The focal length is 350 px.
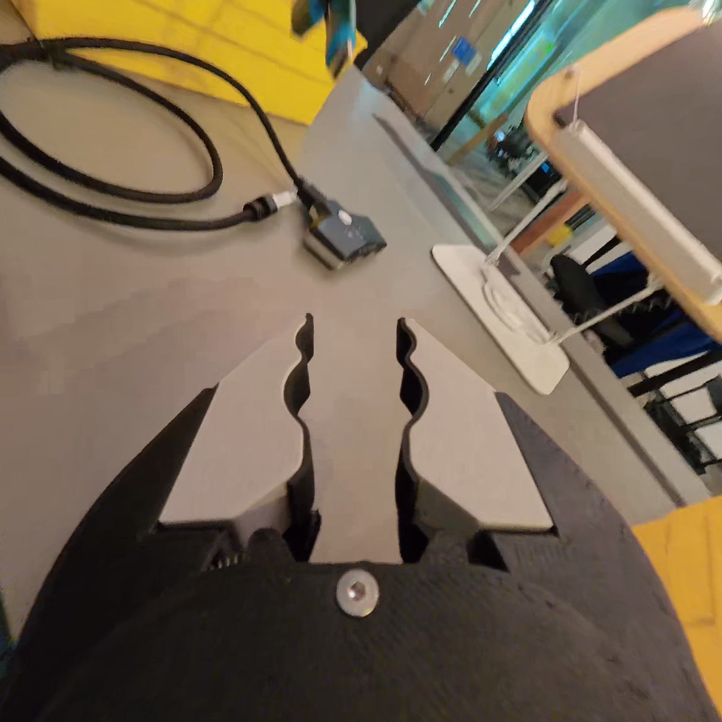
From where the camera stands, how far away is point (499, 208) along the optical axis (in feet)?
14.332

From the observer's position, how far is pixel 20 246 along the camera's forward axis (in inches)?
6.09

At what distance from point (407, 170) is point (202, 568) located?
2.080 feet

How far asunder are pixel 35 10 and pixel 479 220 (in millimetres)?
637

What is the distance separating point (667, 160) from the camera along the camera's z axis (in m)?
0.337

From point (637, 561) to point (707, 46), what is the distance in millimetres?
580

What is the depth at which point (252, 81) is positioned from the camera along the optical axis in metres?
0.333

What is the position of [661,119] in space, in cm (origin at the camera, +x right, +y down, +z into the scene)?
(30.0, -24.3, 34.7)

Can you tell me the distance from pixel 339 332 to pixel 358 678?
0.219 meters

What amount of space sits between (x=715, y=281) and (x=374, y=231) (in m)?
0.297

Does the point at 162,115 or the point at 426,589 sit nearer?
the point at 426,589

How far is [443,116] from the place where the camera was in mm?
3606

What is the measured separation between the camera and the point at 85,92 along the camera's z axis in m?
0.231

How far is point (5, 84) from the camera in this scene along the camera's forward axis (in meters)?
0.196

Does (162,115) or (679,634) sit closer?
(679,634)

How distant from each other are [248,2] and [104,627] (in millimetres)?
398

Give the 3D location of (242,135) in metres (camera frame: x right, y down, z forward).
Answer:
(-0.112, -0.214, 0.321)

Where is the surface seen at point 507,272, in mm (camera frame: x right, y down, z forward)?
(244, -150, 583)

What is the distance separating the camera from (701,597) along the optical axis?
0.648ft

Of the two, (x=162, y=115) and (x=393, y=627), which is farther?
(x=162, y=115)

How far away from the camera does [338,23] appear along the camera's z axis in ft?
0.496
